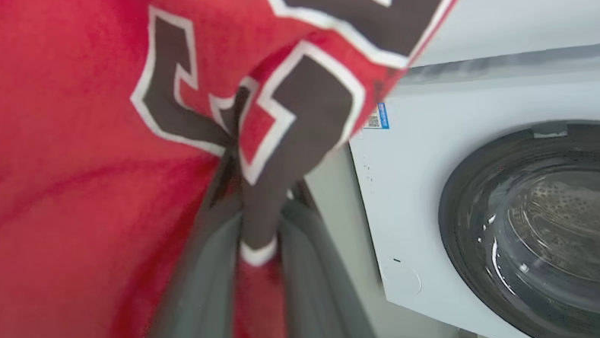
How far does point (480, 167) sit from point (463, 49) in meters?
0.251

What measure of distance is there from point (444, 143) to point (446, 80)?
0.132 meters

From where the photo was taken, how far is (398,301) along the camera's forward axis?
3.682 feet

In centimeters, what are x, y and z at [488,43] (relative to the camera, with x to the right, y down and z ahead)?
(37.4, -25.1, 76.5)

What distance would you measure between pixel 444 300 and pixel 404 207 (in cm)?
25.7

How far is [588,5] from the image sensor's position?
0.618m

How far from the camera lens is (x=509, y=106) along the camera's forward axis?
2.290ft

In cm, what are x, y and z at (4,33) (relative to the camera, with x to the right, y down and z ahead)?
(-8.4, -3.8, 9.2)

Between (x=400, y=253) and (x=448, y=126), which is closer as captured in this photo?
(x=448, y=126)

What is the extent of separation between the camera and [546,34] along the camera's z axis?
2.312 ft

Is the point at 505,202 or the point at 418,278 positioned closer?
the point at 505,202

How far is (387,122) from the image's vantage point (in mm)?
856

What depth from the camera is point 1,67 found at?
0.093m

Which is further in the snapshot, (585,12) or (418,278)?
(418,278)

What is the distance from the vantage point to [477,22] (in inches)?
28.13

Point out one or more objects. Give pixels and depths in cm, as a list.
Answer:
- white front-loading washing machine [573, 239]: 74.5 cm

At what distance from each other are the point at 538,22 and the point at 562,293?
0.506 m

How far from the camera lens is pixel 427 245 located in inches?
37.27
